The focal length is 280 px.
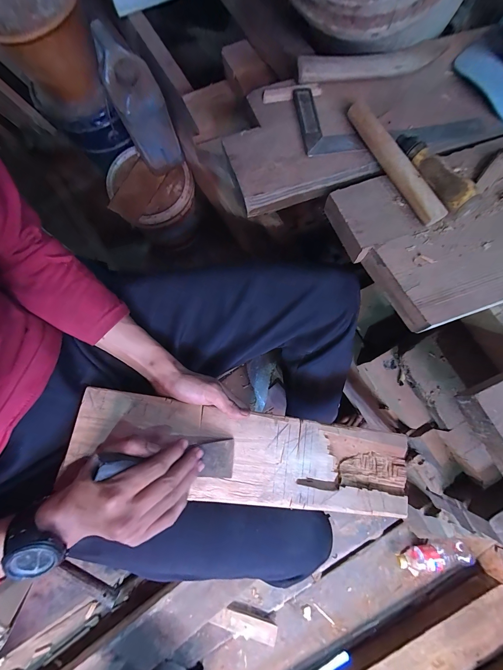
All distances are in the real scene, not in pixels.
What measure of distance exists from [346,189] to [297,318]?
18.2 centimetres

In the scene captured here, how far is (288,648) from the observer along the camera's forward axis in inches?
31.59

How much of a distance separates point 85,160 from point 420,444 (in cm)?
140.4

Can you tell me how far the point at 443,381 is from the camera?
1.358 ft

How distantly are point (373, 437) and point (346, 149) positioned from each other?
0.416 m

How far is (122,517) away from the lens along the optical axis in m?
0.261

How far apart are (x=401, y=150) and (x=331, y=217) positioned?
0.112 m

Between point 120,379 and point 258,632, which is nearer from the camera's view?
point 120,379

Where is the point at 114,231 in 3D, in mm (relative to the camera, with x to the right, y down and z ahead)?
(-609, -461, 1253)

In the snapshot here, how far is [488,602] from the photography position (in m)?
0.731

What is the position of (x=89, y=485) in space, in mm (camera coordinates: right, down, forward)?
(-159, 148, 276)

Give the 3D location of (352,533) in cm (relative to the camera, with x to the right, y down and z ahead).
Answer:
(30.5, 59.8, 84.7)

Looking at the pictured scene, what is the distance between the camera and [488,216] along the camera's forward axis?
1.145 feet

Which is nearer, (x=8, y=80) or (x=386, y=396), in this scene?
(x=386, y=396)

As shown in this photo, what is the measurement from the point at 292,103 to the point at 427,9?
0.560 feet

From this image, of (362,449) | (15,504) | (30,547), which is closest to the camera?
(30,547)

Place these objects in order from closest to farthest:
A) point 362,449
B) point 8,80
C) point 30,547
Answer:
point 30,547 < point 362,449 < point 8,80

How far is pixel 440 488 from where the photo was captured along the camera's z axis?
1.392 feet

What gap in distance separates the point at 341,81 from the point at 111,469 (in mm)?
581

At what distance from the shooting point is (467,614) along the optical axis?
0.728 meters

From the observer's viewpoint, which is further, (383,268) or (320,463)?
(320,463)

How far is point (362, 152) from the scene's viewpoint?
1.245ft

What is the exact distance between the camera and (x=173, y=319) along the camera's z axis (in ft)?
1.340
